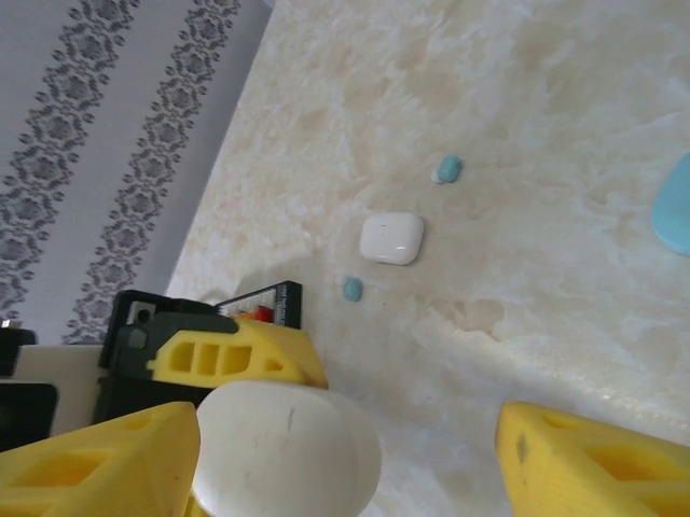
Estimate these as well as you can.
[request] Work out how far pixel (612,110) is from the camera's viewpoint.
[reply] Pixel (612,110) appears at a camera distance of 10.9 inches.
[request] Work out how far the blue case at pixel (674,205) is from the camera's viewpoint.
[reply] The blue case at pixel (674,205) appears at a camera distance of 8.6 inches.
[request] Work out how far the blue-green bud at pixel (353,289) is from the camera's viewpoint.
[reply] The blue-green bud at pixel (353,289) appears at a camera distance of 15.0 inches.
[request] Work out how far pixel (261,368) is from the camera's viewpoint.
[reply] Pixel (261,368) appears at a camera distance of 5.6 inches.
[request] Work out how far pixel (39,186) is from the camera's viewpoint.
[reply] Pixel (39,186) appears at a camera distance of 22.8 inches.
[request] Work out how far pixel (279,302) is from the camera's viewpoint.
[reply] Pixel (279,302) appears at a camera distance of 17.1 inches.
